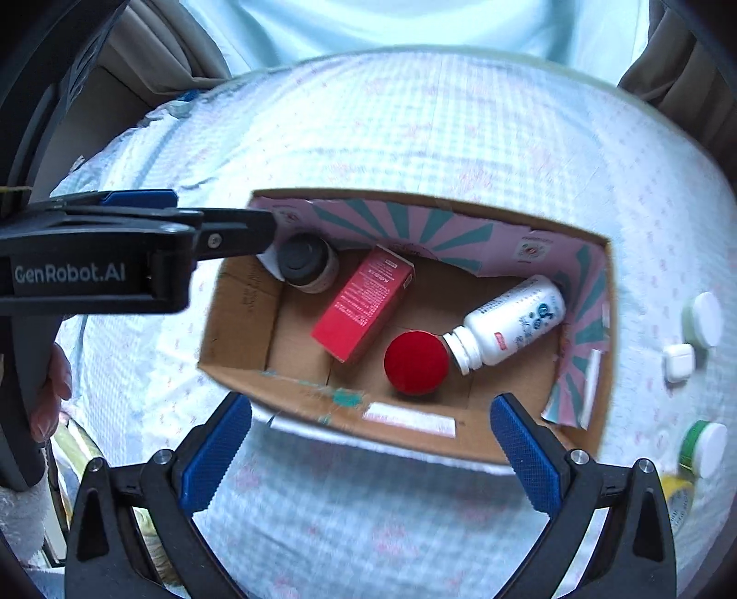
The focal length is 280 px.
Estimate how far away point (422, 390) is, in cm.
21.9
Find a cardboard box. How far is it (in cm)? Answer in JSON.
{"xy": [259, 348], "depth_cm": 27.5}
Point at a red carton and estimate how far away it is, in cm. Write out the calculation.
Location: (367, 300)
Endpoints: (329, 352), (400, 256)
Size in the image = sqrt((400 - 329)**2 + (352 - 256)**2) = 119 px
True size ~ 10.4 cm
Depth = focal length * true size / size in the image = 280 * 10.4 / 119 = 24.5 cm
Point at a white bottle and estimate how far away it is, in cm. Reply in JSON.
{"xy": [497, 329], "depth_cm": 20.5}
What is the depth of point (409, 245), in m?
0.260
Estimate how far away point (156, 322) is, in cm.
36.5
